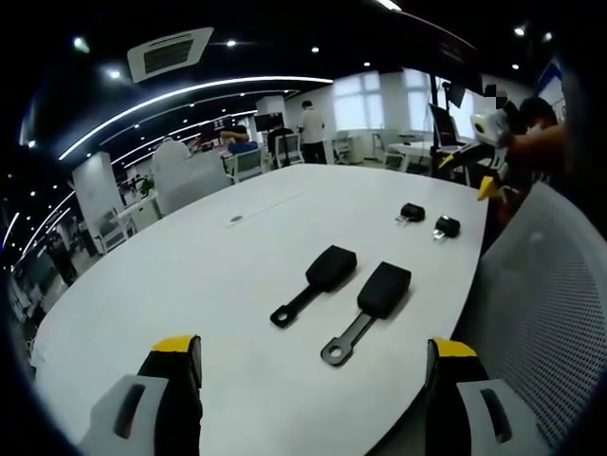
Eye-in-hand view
From where this photo was taken, how far away is the point at (332, 286)? Give it in centimetres. Digits only.
=> 27.5
Of the point at (386, 82) and the point at (315, 206), which lies nearer to the camera?
=> point at (315, 206)
which one is more distant the point at (280, 281) or the point at (309, 236)
=> point at (309, 236)
What's the z-distance of the point at (338, 95) from the camera? Give it in centimetres. Digits only.
=> 417.0
Calculate the distance from the point at (338, 95) to the point at (332, 286). Give it in centimetres. Digits only.
=> 551.2
Can you tell how far the point at (406, 300) is from the camera? Give it in centimetres. Digits only.
=> 24.0
